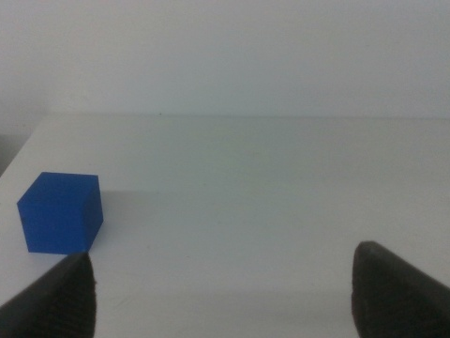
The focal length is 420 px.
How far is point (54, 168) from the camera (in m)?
0.50
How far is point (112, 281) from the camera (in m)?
0.34
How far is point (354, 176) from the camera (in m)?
0.49
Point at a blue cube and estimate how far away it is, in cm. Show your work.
Location: (60, 201)
Edge pixels: (20, 213), (101, 213)
Size in pixels = 101 - 20 = 81 px
Physical size ≈ 6.9 cm
Depth = focal length · physical size / size in pixels = 420 · 6.9 / 81 = 35.8 cm
